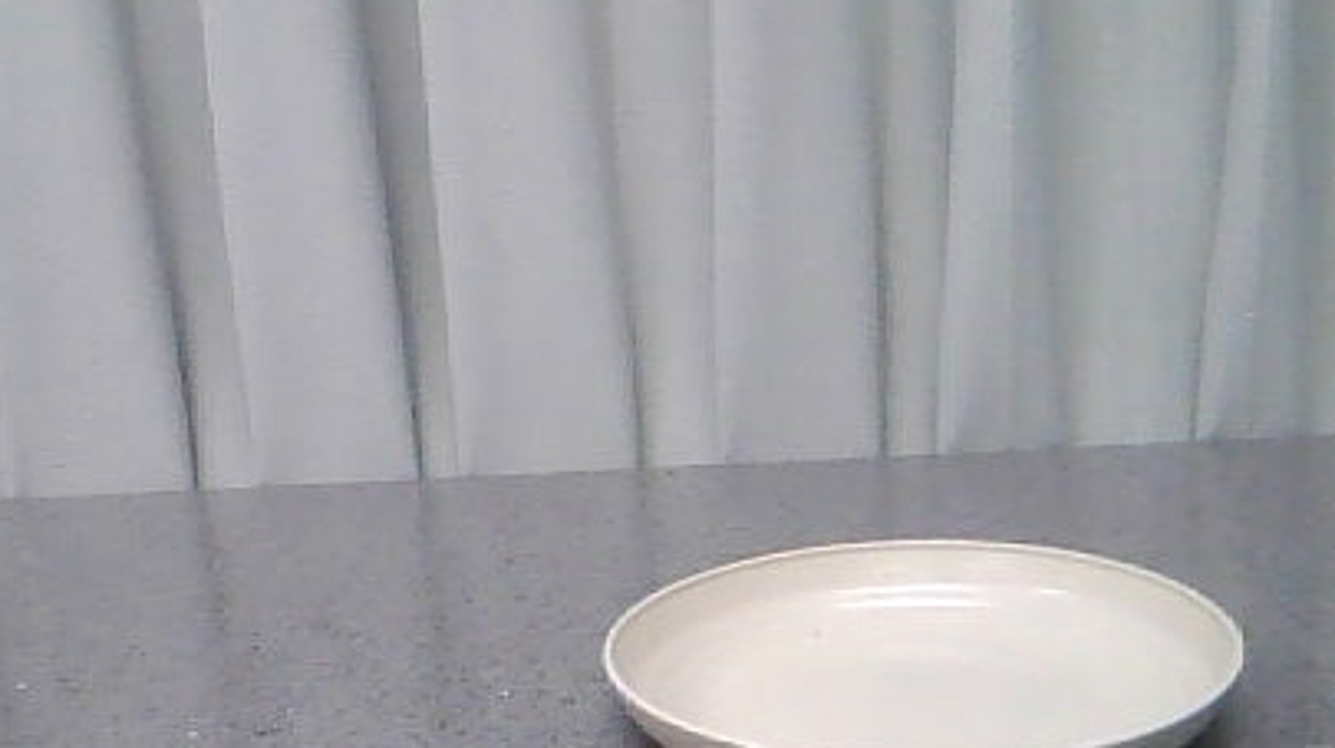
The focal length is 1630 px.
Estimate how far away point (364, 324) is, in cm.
85.6
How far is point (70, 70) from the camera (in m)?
0.830
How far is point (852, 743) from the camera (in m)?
0.485
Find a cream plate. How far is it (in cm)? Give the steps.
Pixel: (891, 673)
Endpoints: (611, 677), (1234, 677)
Size in pixels = 1234 - 611 = 623 px
Real size ≈ 18.7 cm
Distance = focal length · real size / size in pixels = 1630 · 18.7 / 623 = 48.9 cm
